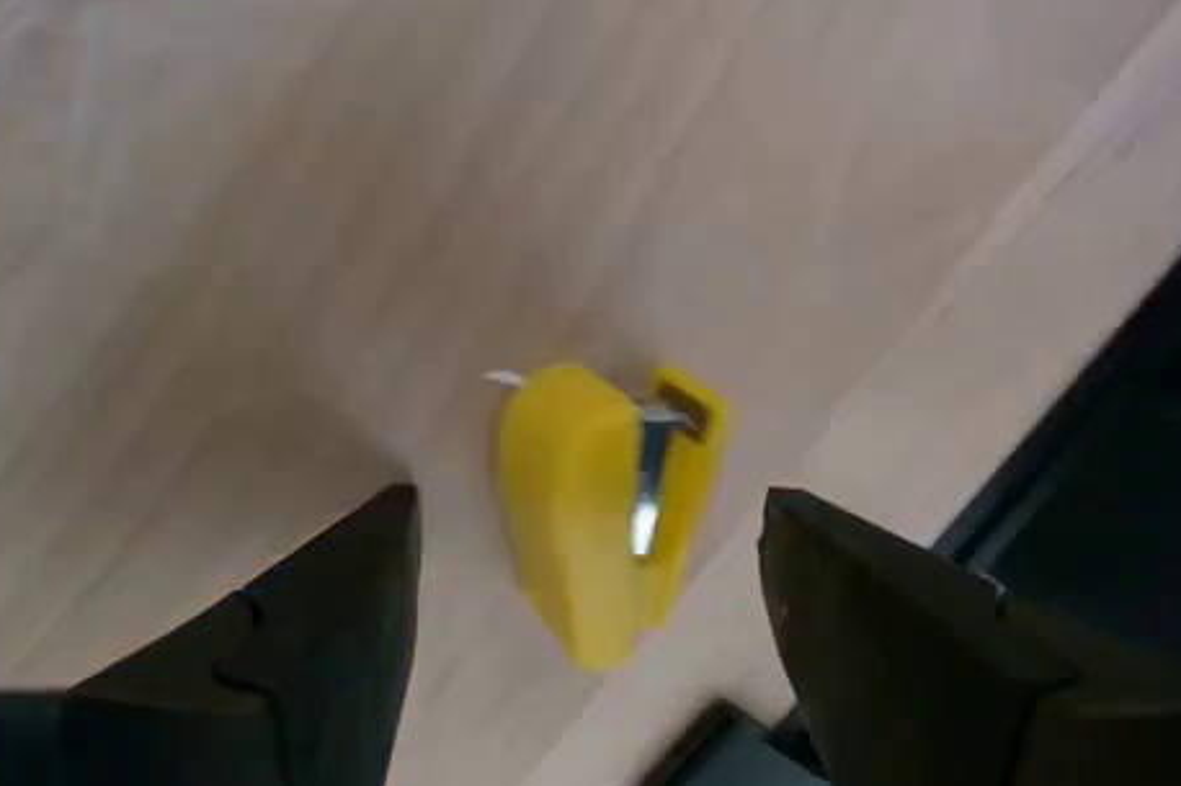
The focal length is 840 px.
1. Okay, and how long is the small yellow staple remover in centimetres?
Around 3.9 centimeters
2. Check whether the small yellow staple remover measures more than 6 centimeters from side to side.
No
